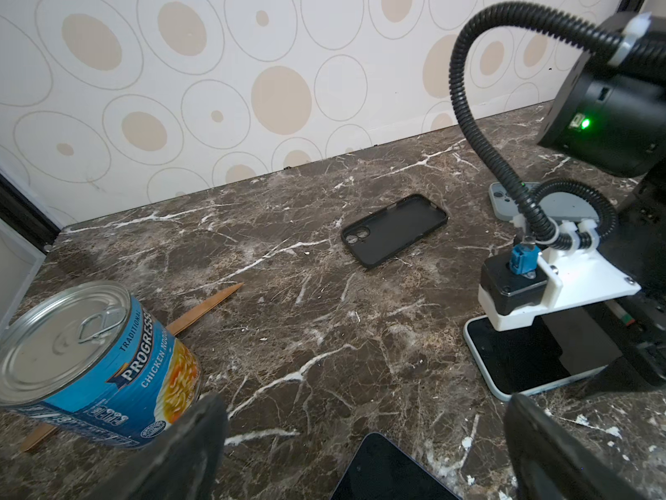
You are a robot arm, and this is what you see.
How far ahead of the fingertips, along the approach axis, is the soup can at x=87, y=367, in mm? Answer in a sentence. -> The approach-axis offset between the TCP and the soup can at x=87, y=367 is 65 mm.
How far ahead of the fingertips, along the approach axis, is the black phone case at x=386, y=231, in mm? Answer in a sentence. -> The approach-axis offset between the TCP and the black phone case at x=386, y=231 is 300 mm.
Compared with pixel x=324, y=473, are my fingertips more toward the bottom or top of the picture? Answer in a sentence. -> The fingertips are nearer the top of the picture than pixel x=324, y=473.
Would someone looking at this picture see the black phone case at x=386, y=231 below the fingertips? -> No.
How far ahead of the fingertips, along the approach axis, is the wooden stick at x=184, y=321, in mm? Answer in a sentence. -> The approach-axis offset between the TCP and the wooden stick at x=184, y=321 is 190 mm.
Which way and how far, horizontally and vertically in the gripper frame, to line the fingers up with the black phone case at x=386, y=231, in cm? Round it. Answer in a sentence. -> To center the black phone case at x=386, y=231 on the tool axis, the gripper moves 3 cm to the right and 7 cm down.
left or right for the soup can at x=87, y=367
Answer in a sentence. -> From the hand's current position, the soup can at x=87, y=367 is to the left.
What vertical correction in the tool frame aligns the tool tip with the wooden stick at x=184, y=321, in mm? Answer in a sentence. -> The up/down offset of the wooden stick at x=184, y=321 from the tool axis, in the gripper's own frame, is 122 mm down.
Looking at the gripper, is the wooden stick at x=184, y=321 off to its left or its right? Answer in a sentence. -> With respect to the fingers, the wooden stick at x=184, y=321 is located on the left.
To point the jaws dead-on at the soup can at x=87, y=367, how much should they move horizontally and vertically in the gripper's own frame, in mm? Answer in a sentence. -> In the gripper frame, pointing the fingers straight at the soup can at x=87, y=367 calls for a shift of 171 mm to the left and 51 mm down.
